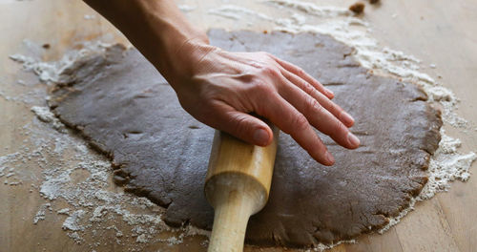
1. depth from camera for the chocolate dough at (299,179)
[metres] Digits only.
0.616
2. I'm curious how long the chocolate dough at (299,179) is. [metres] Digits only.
0.370
